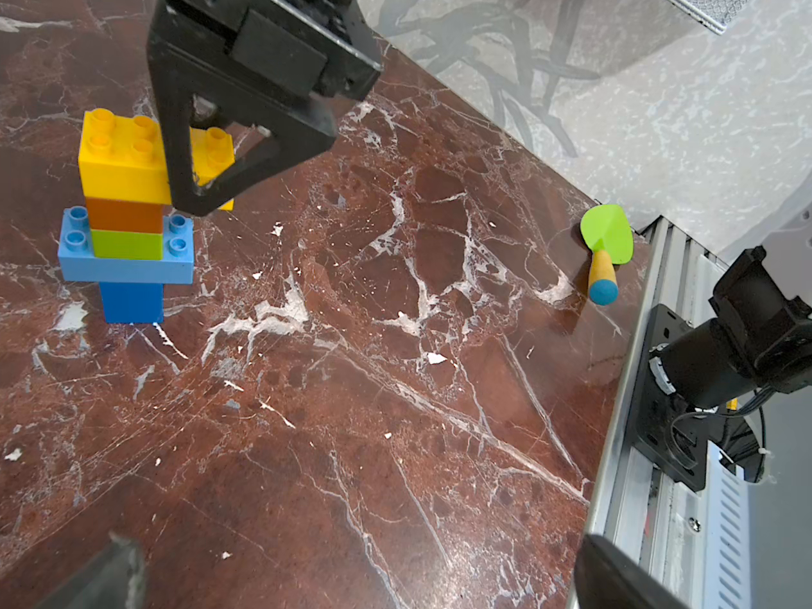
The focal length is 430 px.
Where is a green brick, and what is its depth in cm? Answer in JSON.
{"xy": [126, 245], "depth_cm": 21.8}
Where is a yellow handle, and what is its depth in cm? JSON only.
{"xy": [601, 282], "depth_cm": 41.8}
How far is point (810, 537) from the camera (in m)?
0.378
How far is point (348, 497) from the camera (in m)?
0.259
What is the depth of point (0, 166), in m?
0.296
